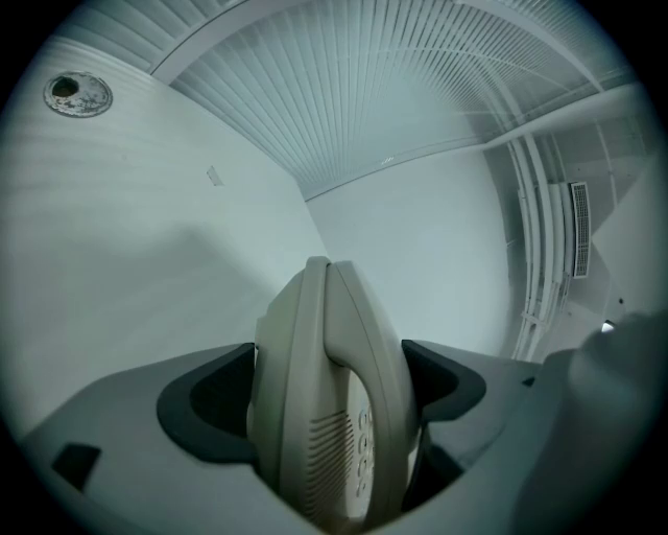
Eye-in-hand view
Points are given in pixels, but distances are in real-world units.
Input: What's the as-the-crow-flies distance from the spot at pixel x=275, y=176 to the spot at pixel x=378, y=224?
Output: I get 888 millimeters.
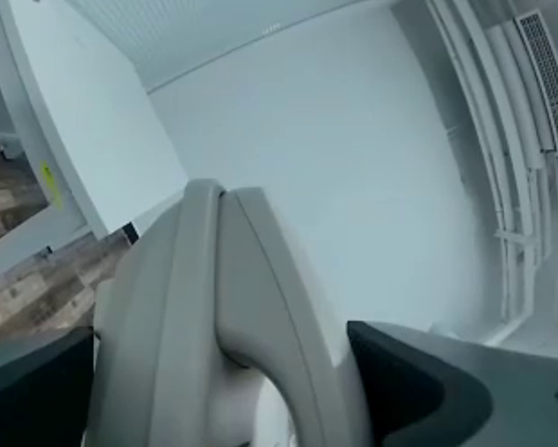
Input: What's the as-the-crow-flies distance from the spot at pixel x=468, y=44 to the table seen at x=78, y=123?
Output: I get 2372 millimeters.
